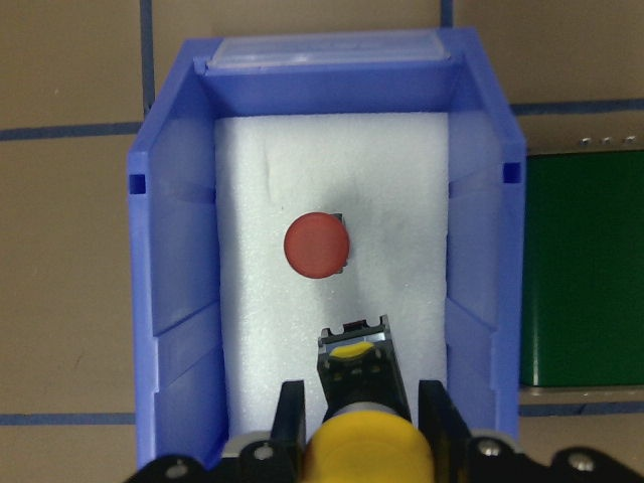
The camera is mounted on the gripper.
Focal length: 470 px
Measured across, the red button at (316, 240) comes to 1.5 inches.
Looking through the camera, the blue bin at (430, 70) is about 12.0 inches away.
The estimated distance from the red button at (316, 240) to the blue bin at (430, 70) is 5.5 inches.
